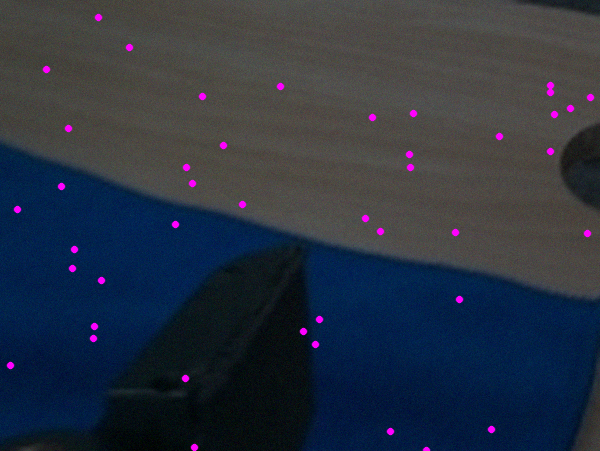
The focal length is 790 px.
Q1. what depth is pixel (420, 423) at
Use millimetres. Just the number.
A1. 212

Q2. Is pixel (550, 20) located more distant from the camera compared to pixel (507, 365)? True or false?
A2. true

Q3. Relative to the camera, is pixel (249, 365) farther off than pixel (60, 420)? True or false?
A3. false

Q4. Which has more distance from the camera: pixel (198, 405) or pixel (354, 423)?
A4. pixel (354, 423)

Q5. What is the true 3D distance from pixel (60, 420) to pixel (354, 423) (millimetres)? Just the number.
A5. 86

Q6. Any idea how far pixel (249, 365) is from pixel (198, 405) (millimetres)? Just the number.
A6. 11

